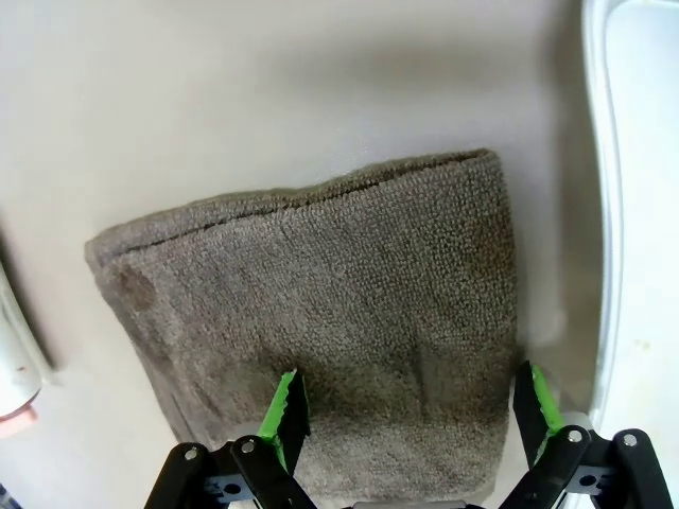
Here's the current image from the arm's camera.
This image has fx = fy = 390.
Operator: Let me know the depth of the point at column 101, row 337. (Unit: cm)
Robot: about 17.4 cm
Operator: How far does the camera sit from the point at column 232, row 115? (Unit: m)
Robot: about 0.123 m
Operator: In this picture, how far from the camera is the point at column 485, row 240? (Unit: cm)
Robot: about 11.7 cm
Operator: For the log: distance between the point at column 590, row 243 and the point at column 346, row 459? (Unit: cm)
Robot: about 12.7 cm
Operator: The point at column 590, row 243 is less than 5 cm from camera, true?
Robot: nope
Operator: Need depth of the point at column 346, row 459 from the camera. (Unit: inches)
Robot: about 5.8 in
